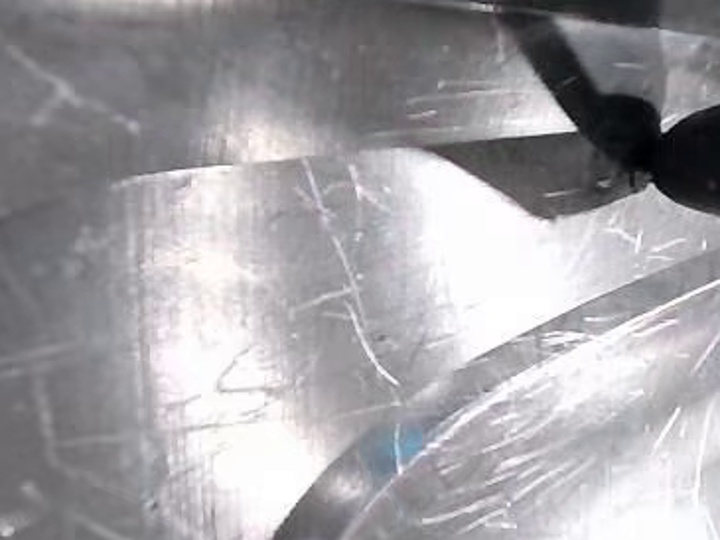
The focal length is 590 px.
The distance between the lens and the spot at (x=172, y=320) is 7.2 centimeters.
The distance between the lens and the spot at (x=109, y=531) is 7.2 centimeters.
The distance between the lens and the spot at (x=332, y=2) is 7.4 centimeters.
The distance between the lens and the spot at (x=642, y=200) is 10.6 centimeters.
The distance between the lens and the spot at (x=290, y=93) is 7.3 centimeters.
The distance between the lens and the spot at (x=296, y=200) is 7.6 centimeters.
